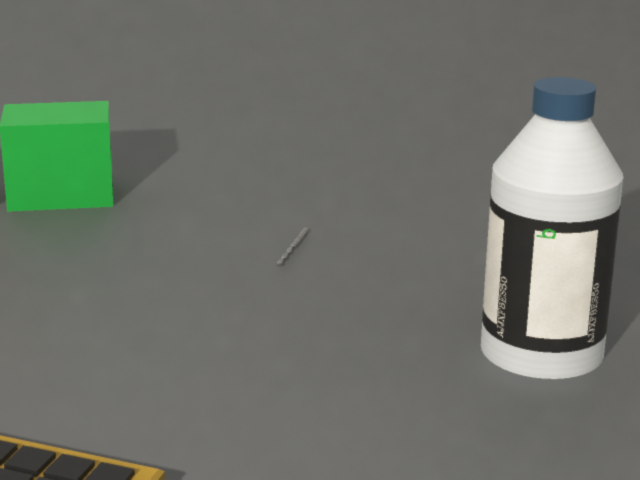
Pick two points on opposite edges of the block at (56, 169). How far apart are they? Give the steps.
Physical span: about 7.1 cm
Endpoints: (54, 103), (58, 208)
Apparent span = sqrt((58 - 54)^2 + (208 - 103)^2) = 105 px
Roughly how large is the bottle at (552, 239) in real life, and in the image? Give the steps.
Physical span: about 15.2 cm
Endpoints: (542, 377), (564, 77)
Apparent span = sqrt((564 - 542)^2 + (377 - 77)^2) = 301 px
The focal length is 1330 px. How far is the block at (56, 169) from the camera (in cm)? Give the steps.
Depth = focal length * physical span / apparent span = 1330 * 7.1 / 105 = 89.9 cm
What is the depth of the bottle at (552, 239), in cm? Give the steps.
Depth = focal length * physical span / apparent span = 1330 * 15.2 / 301 = 67.2 cm
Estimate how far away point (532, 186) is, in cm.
64.3
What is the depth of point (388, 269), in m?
0.798
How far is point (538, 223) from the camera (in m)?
0.647
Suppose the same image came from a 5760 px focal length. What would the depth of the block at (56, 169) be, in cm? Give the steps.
Depth = focal length * physical span / apparent span = 5760 * 7.1 / 105 = 389.5 cm
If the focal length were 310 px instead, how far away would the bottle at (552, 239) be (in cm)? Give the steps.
Depth = focal length * physical span / apparent span = 310 * 15.2 / 301 = 15.7 cm
